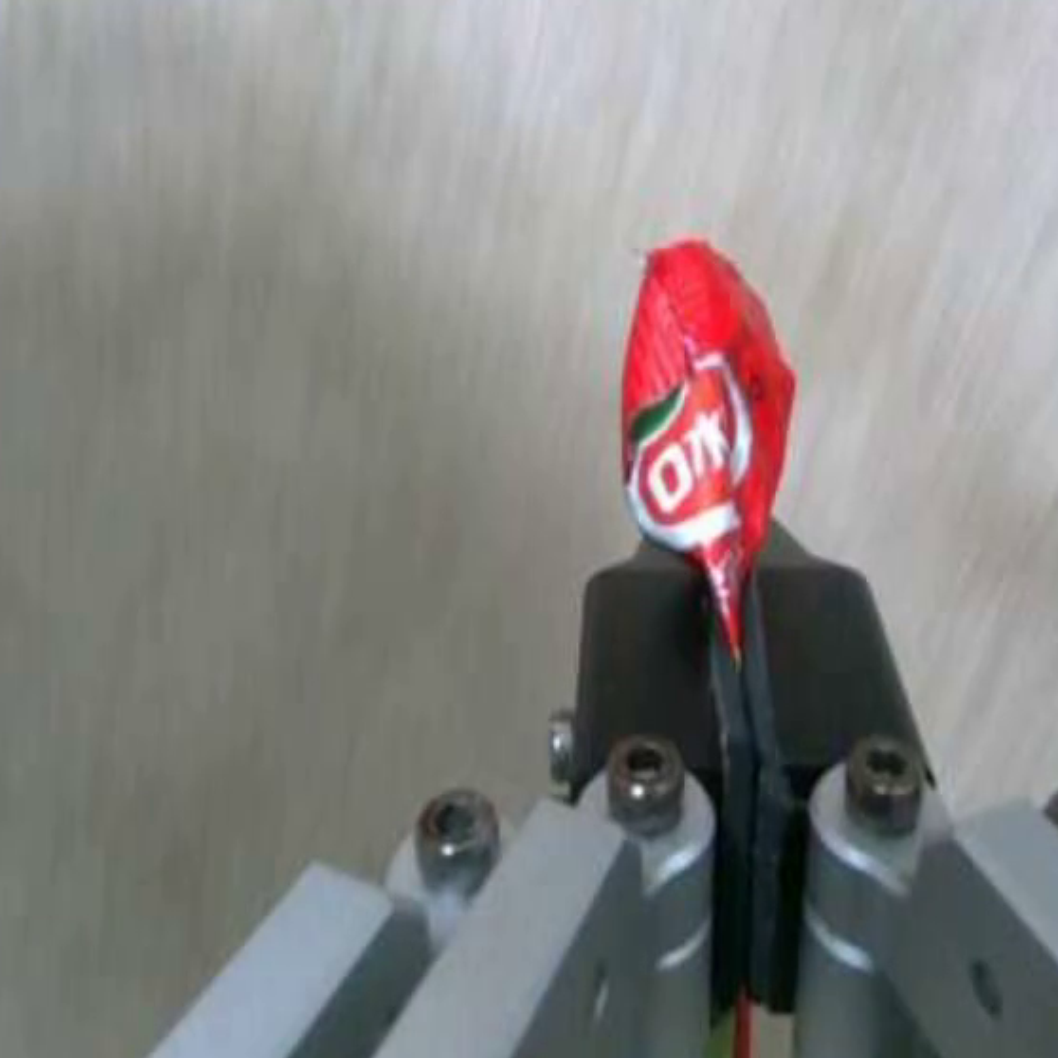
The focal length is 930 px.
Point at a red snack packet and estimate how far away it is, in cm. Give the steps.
Pixel: (706, 383)
Edge pixels: (622, 433), (784, 458)
Size in the image = √((784 - 622)² + (458 - 433)²) = 164 px
Actual size ≈ 2.2 cm
Distance from the camera = focal length × actual size / size in the image = 930 × 2.2 / 164 = 12.5 cm
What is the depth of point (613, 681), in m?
0.111
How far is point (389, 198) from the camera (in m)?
0.206
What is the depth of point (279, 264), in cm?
20.3
